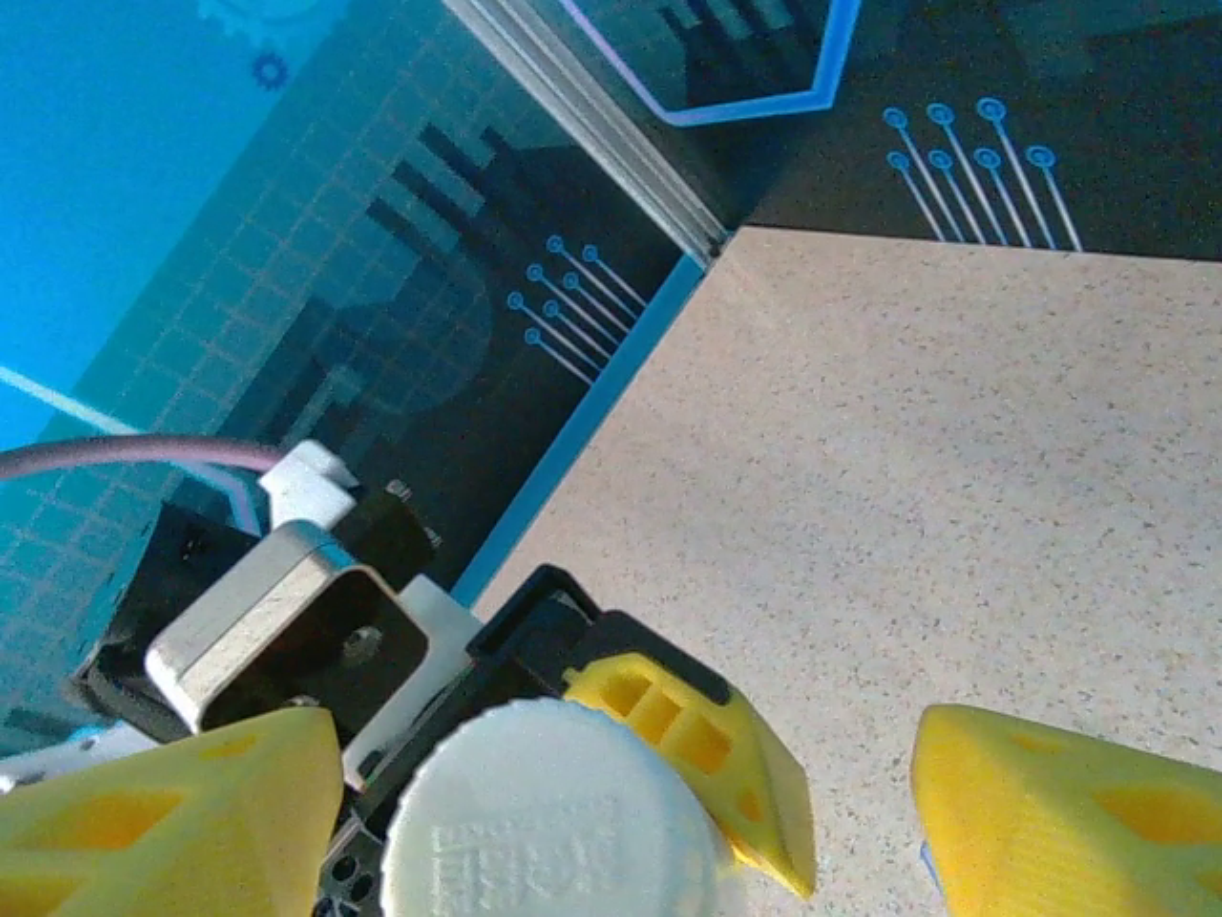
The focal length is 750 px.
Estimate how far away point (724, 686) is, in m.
0.162
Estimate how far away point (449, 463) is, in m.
0.805
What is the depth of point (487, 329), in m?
0.782
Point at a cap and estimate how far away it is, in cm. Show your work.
Pixel: (545, 831)
Opposite edges: (400, 808), (701, 808)
Size in pixels = 701 - 400 = 301 px
Actual size ≈ 4.0 cm
Distance from the camera = focal length · actual size / size in pixels = 750 · 4.0 / 301 = 10.0 cm
